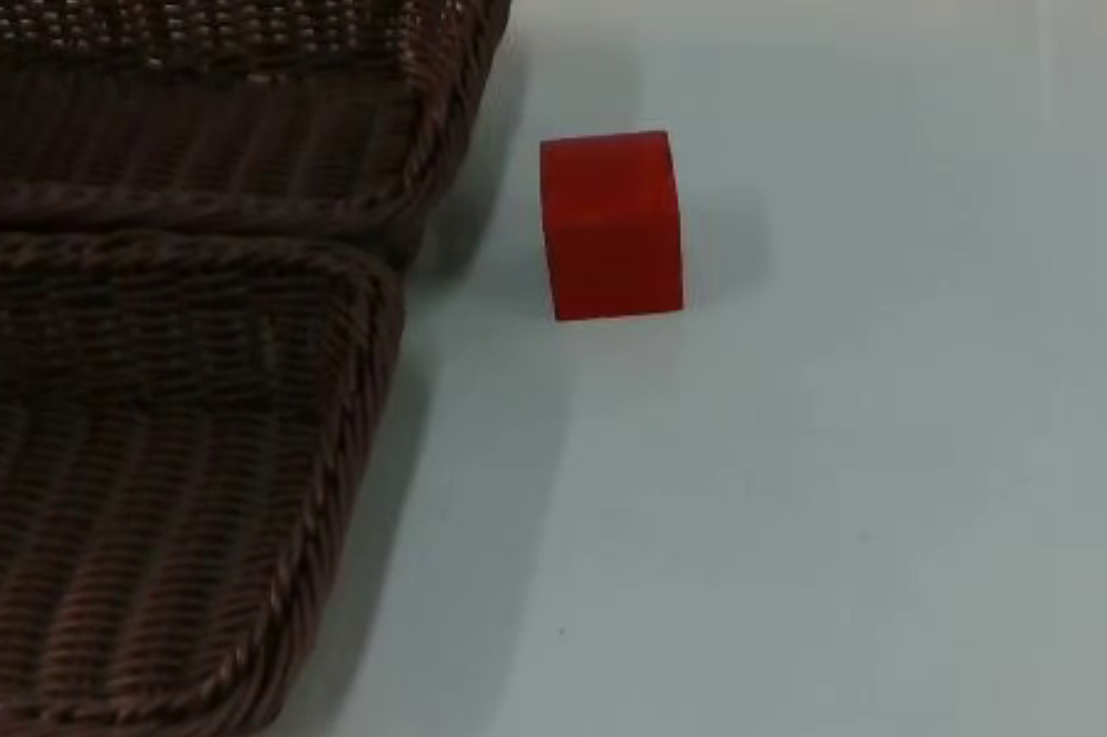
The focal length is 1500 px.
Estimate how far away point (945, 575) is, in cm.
48.7
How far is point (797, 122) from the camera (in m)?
0.650
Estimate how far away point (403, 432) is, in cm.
54.1
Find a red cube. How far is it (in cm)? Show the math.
Pixel: (612, 225)
Endpoints: (604, 137), (619, 316)
Span in the image = √((619 - 604)² + (316 - 137)²) = 180 px
Real span ≈ 6.7 cm
Depth = focal length × real span / span in the image = 1500 × 6.7 / 180 = 55.8 cm
